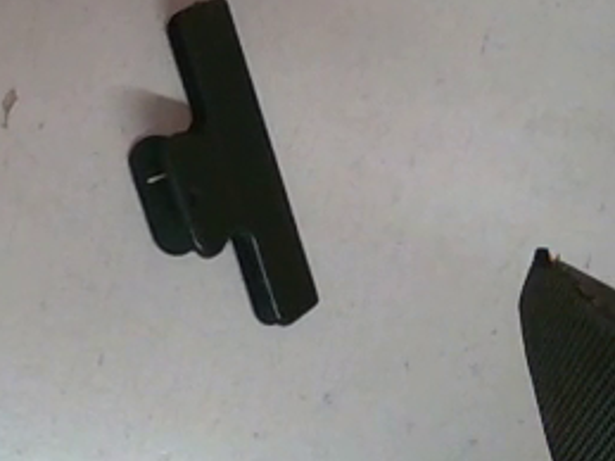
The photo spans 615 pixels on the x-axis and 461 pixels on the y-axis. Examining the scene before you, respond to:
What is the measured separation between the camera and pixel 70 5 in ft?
0.843

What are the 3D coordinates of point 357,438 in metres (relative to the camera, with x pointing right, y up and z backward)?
(0.016, -0.068, -0.316)

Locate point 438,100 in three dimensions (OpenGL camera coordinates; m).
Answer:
(0.044, 0.044, -0.317)

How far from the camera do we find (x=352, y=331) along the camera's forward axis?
31.1 cm

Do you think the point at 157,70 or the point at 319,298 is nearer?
the point at 157,70

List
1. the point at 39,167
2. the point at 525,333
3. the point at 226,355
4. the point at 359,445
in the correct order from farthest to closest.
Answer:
the point at 359,445 > the point at 226,355 > the point at 39,167 > the point at 525,333

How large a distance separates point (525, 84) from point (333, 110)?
0.257 ft

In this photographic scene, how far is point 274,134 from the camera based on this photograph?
0.291 m

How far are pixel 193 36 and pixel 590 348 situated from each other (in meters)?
0.173

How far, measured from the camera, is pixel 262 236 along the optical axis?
0.281 meters

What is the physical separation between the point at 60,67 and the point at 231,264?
0.260ft

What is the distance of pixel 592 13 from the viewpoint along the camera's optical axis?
344 mm

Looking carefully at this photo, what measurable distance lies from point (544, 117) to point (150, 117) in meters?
0.148

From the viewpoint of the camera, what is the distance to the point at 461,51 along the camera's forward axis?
1.049ft

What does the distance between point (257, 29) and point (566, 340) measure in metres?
0.177

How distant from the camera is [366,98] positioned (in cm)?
30.5

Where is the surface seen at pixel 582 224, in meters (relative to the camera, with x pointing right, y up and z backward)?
(0.101, 0.003, -0.352)

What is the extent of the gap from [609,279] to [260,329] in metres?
0.144

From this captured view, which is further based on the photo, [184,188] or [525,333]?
[184,188]

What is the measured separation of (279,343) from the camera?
0.299 m

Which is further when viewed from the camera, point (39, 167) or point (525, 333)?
point (39, 167)

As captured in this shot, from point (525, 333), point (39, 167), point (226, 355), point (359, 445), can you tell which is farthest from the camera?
point (359, 445)

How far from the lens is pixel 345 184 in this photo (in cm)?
30.5
